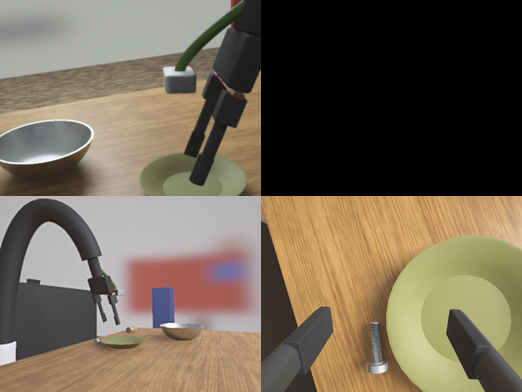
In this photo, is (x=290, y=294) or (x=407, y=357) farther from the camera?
(x=290, y=294)

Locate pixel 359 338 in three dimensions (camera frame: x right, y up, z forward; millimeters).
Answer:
(-38, -52, 190)

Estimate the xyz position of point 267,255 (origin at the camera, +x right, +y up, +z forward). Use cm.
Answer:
(-48.7, 15.1, 64.0)

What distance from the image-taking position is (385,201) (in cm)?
19.3

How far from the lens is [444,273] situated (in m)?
0.18

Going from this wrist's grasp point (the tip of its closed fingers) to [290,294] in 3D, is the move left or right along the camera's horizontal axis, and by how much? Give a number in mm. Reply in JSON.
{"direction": "left", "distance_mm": 123}

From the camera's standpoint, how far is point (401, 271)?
7.43 inches

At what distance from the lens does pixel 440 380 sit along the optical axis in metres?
0.17

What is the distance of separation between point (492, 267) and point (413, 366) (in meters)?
0.13

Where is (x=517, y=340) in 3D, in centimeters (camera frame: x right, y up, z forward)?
(13.0, -4.8, 16.7)

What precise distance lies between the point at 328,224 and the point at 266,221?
8.2cm

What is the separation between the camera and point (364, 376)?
188mm

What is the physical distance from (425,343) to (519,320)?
0.10 metres

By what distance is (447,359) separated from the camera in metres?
0.18

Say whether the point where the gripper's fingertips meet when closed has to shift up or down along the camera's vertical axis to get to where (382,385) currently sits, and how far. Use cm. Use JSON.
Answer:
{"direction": "down", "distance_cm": 8.6}

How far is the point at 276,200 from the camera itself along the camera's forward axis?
206mm

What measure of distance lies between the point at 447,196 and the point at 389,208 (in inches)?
2.67

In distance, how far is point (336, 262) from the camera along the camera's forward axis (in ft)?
0.64

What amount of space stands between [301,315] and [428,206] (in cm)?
19.9

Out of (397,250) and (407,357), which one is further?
(397,250)

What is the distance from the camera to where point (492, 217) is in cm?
18.2

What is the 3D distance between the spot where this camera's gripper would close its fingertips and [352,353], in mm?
107

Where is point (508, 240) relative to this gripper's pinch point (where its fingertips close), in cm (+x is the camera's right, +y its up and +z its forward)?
(13.0, 7.6, 7.1)

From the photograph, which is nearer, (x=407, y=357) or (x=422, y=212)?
(x=407, y=357)
